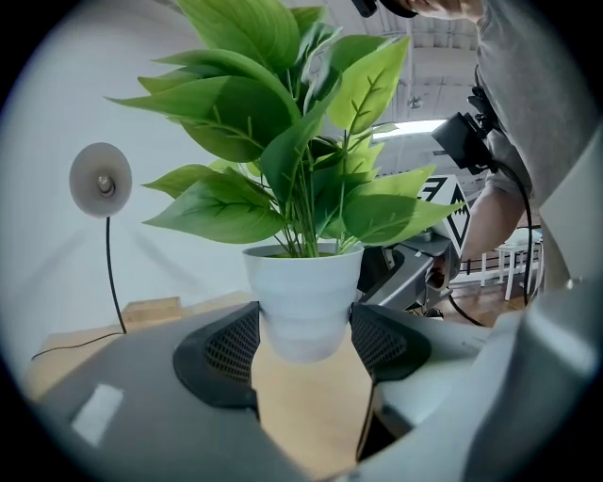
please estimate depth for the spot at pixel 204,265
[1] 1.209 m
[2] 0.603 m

2

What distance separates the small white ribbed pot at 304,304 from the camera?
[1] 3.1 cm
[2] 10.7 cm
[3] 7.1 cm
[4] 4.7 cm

3

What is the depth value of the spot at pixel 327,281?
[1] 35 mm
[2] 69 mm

2

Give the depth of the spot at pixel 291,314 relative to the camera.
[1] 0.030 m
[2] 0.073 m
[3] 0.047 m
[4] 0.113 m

2

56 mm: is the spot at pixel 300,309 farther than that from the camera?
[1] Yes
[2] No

1

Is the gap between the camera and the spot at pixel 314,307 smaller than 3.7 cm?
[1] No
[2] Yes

1

